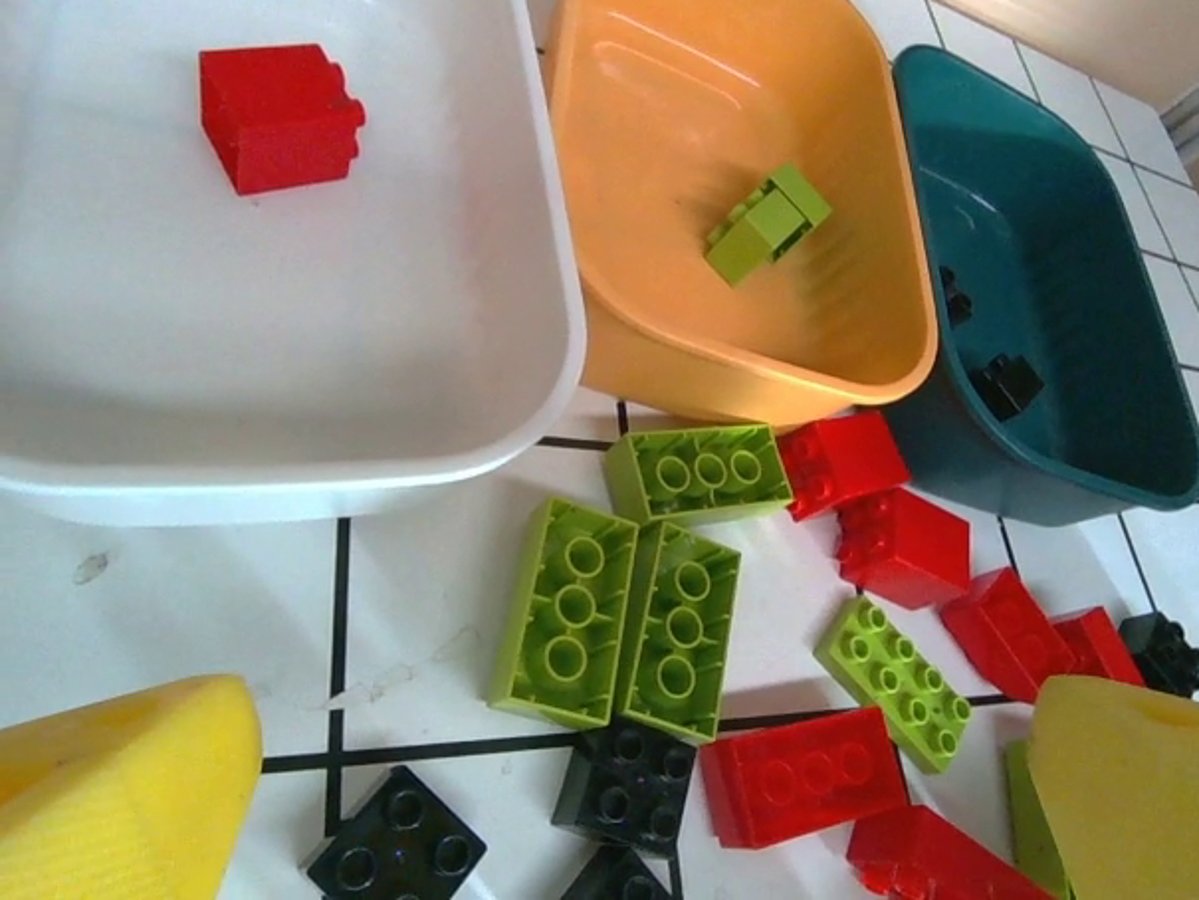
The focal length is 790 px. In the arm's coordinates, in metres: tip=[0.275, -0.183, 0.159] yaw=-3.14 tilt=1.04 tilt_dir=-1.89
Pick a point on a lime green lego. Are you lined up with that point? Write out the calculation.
Lime green lego: pixel (865, 653)
Where the gripper would land, going straight down: (392, 786)
Gap right in the image ~ 0.167 m
Gap up in the image ~ 0.052 m
Image right, in the arm's axes = (cos(yaw), sin(yaw)) = (cos(-3.14), sin(-3.14)) = (-1.000, -0.002)
Image up, in the arm's axes = (-sin(yaw), cos(yaw)) = (0.002, -1.000)
Move = gap right * image right + gap up * image up = 0.167 * (-1.000, -0.002) + 0.052 * (0.002, -1.000) = (-0.167, -0.052) m
Goal = tip + move = (0.275, -0.183) + (-0.167, -0.052) = (0.108, -0.235) m
Distance to move = sqrt((-0.167)**2 + (-0.052)**2) = 0.175 m
Lined up (within 0.02 m)? 0.175 >= 0.02, so no
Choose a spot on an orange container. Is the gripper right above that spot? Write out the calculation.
Orange container: pixel (706, 68)
Where the gripper would land, going straight down: (392, 786)
Gap right in the image ~ 0.111 m
Gap up in the image ~ 0.347 m
Image right, in the arm's axes = (cos(yaw), sin(yaw)) = (cos(-3.14), sin(-3.14)) = (-1.000, -0.002)
Image up, in the arm's axes = (-sin(yaw), cos(yaw)) = (0.002, -1.000)
Move = gap right * image right + gap up * image up = 0.111 * (-1.000, -0.002) + 0.347 * (0.002, -1.000) = (-0.110, -0.347) m
Goal = tip + move = (0.275, -0.183) + (-0.110, -0.347) = (0.165, -0.530) m
Distance to move = sqrt((-0.110)**2 + (-0.347)**2) = 0.364 m
Lined up (within 0.02 m)? 0.364 >= 0.02, so no
